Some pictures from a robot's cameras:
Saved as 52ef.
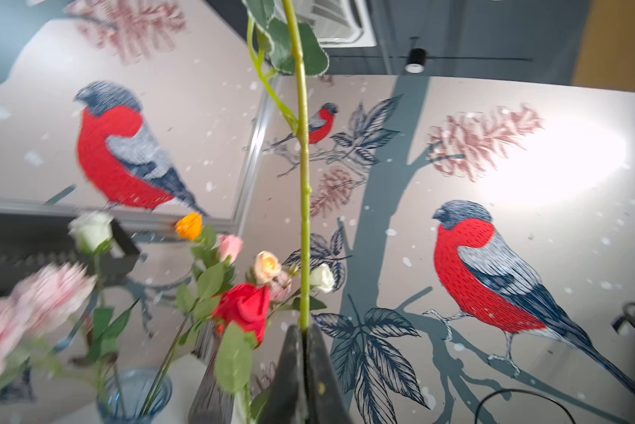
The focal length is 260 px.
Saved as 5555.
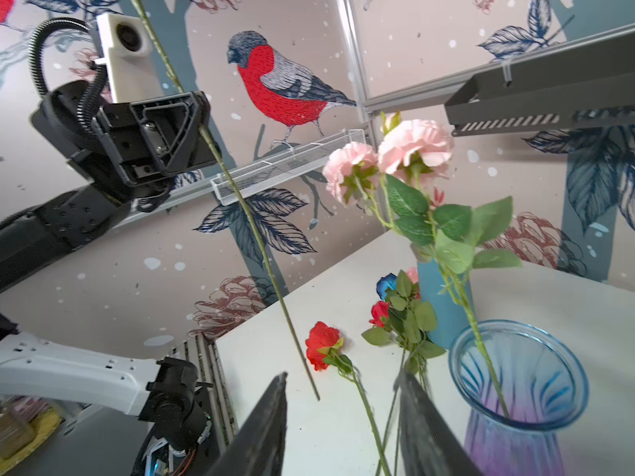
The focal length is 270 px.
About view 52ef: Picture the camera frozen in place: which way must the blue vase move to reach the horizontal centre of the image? right
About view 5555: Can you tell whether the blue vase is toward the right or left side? right
